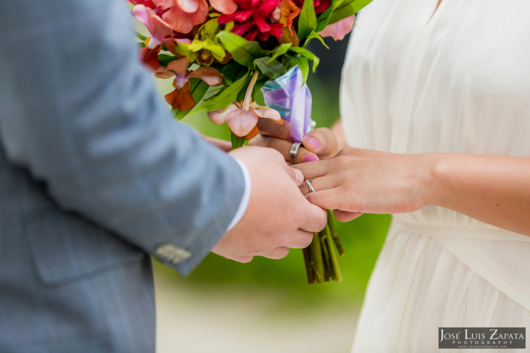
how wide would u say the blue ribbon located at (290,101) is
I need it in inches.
Approx. 1.9 inches
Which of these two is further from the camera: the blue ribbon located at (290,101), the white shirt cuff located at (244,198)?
The blue ribbon
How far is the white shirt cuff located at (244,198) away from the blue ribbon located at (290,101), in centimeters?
Approx. 18.6 centimeters
